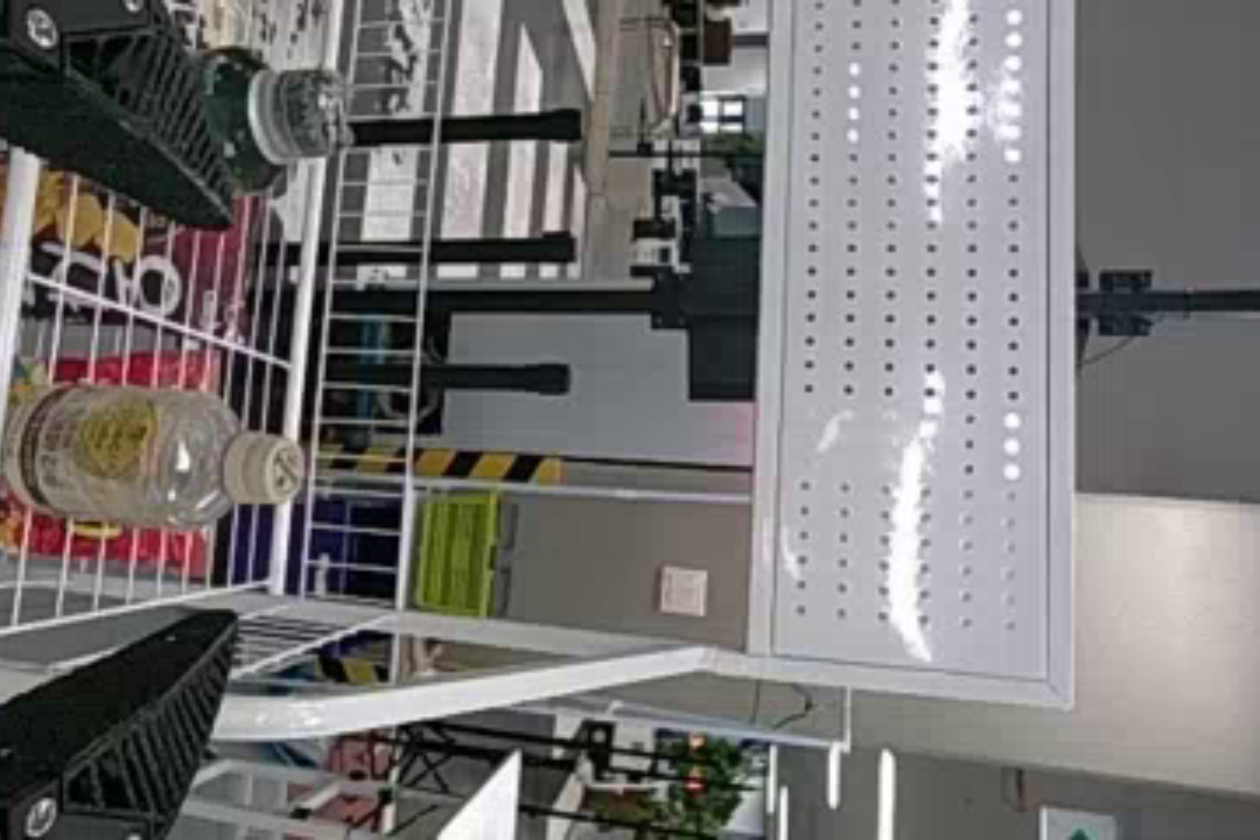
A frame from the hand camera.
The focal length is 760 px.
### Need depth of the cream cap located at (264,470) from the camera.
12.7 inches

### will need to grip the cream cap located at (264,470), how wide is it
1.3 inches

